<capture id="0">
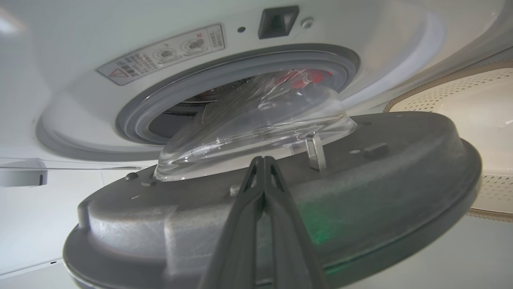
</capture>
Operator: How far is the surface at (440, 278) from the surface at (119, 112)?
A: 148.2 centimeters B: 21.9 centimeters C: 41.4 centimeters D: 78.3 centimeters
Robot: D
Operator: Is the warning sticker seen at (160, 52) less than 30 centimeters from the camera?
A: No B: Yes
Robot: B
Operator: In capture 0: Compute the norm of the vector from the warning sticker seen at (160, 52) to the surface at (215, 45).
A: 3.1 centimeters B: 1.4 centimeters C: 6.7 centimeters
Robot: A
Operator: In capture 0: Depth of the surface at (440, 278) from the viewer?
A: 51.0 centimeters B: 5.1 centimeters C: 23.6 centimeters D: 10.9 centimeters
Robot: A
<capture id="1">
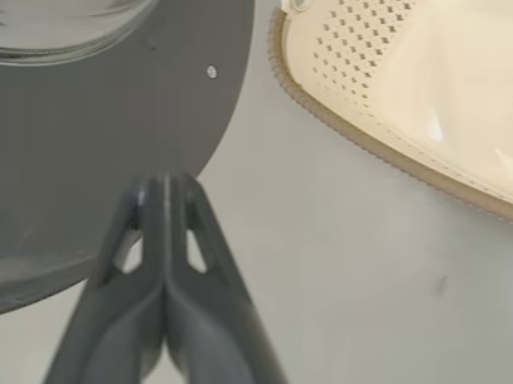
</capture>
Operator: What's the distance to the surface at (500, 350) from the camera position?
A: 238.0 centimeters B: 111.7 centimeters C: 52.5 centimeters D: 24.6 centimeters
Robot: C
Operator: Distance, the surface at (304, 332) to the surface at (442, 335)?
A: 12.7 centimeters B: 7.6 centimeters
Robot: A
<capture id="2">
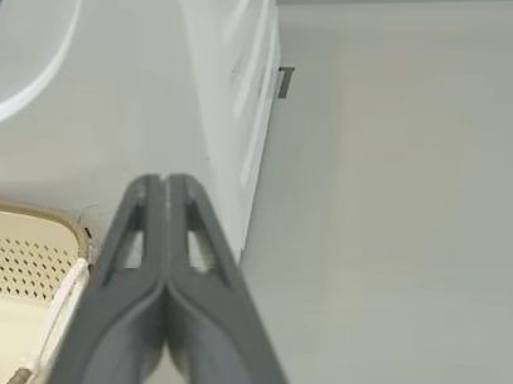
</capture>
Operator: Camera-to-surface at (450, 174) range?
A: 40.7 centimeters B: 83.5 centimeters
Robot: B
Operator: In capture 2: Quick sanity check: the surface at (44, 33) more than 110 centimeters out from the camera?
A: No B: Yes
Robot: A
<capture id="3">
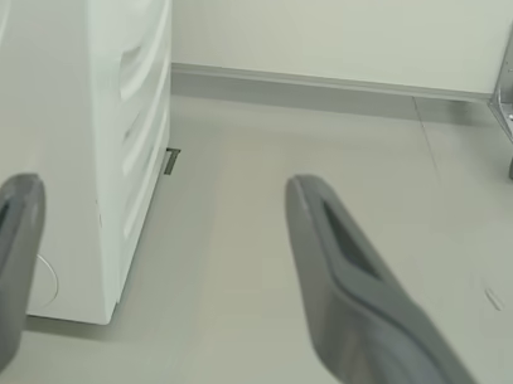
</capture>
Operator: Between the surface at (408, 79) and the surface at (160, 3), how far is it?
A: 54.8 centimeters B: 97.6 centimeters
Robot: A
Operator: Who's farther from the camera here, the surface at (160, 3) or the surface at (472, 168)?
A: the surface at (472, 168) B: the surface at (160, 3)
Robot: A
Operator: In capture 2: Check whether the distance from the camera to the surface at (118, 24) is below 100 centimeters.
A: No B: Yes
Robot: B
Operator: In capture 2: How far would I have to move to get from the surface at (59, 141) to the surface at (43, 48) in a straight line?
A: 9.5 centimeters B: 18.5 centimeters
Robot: A
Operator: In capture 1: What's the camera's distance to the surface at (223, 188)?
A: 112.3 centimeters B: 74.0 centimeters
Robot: B
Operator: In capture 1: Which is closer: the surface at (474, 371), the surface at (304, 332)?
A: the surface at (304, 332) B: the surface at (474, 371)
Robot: B
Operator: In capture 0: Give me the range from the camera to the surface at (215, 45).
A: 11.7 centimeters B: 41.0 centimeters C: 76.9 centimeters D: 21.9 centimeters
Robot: A
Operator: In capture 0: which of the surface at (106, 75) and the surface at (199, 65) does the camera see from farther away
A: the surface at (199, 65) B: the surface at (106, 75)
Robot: A
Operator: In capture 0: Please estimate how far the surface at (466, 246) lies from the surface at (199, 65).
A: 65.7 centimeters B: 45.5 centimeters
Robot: A
